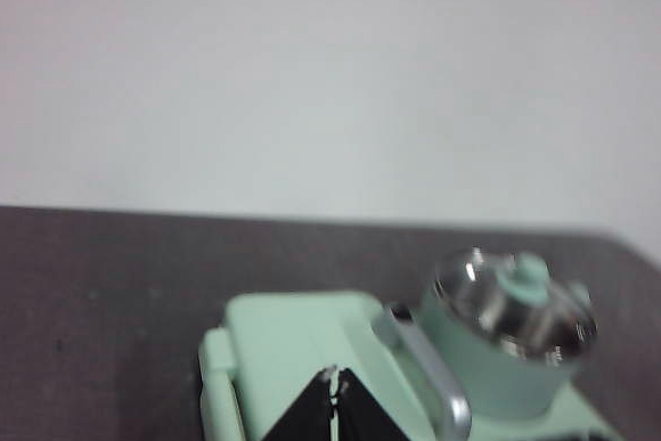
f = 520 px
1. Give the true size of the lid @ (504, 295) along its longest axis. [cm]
Taking its longest dimension, the lid @ (504, 295) measures about 14.8 cm.
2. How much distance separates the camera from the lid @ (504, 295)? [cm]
The lid @ (504, 295) has a depth from the camera of 48.3 cm.
